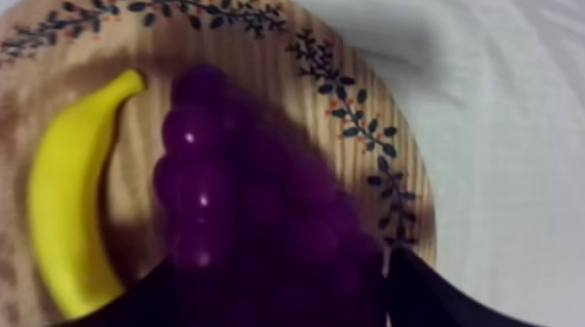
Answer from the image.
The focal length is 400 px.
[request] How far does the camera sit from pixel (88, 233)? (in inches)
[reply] about 5.9 in
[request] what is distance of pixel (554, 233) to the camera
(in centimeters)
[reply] about 22.4 cm
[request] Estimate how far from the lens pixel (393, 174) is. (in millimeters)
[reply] about 192 mm
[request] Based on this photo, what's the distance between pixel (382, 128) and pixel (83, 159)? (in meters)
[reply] about 0.139 m
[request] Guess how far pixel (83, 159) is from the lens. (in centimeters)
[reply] about 15.0 cm
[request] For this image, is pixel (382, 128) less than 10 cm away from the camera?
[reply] no
